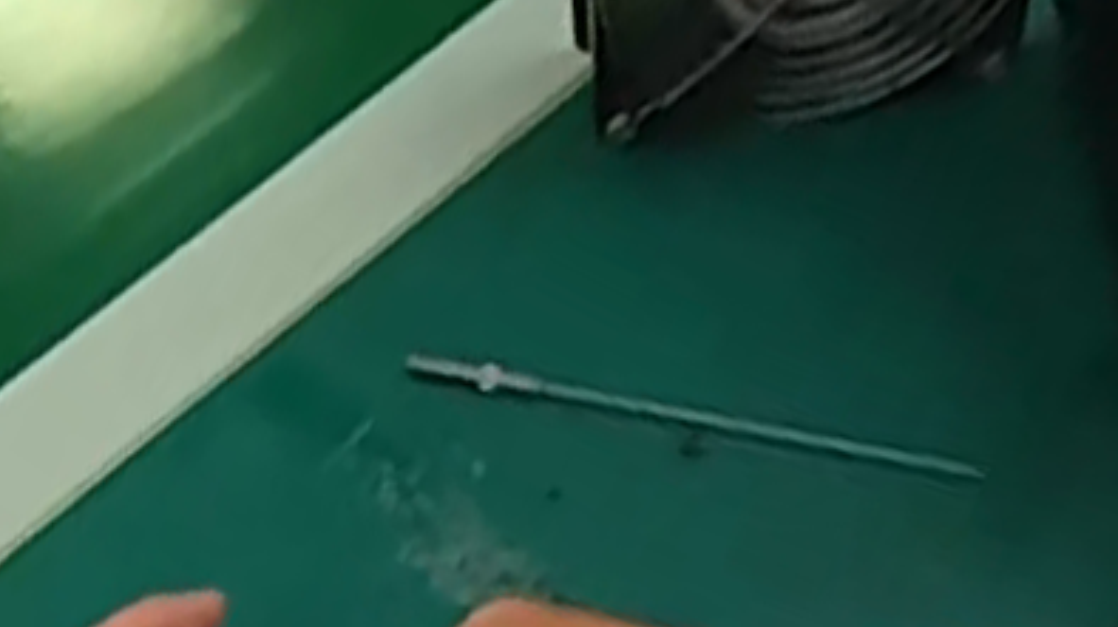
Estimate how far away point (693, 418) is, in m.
0.530
